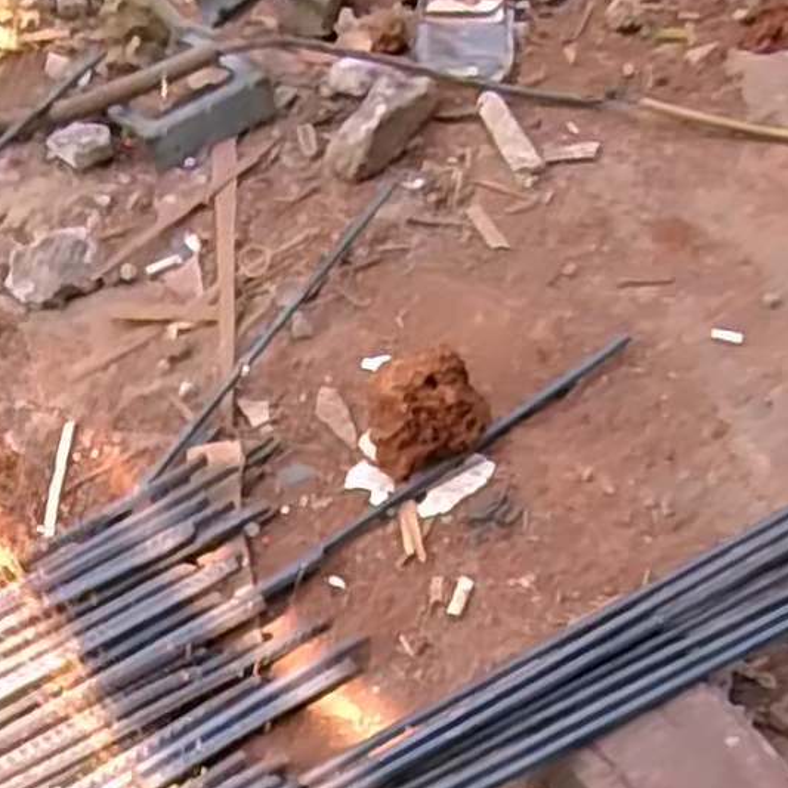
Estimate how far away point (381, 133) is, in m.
0.89
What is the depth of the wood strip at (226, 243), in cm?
83.5
